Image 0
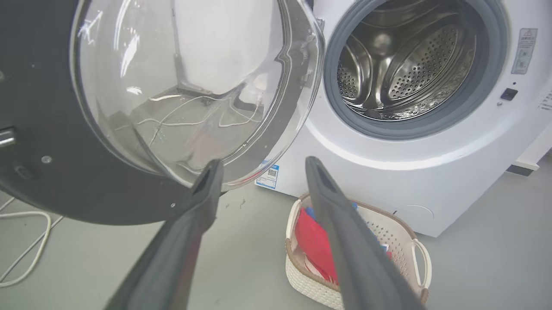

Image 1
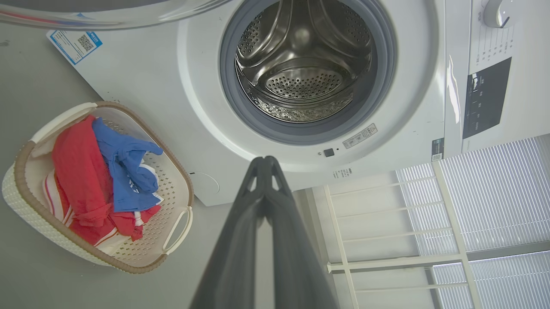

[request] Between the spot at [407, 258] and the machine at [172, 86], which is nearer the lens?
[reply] The nearer one is the machine at [172, 86].
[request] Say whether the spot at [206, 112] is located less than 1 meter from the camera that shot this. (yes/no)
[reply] yes
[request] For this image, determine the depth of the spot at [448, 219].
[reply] 1.532 meters.
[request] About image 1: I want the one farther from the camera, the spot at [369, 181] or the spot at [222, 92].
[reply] The spot at [369, 181], by depth.
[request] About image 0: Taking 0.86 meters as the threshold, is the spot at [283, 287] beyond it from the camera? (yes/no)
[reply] no
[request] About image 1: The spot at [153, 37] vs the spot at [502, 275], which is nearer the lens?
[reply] The spot at [153, 37] is the nearer one.
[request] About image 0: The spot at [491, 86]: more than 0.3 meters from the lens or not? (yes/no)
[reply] yes
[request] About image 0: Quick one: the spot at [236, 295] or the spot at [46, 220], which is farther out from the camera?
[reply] Looks like the spot at [46, 220].
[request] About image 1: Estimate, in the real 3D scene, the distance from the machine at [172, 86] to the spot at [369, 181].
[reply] Estimated: 1.892 meters.
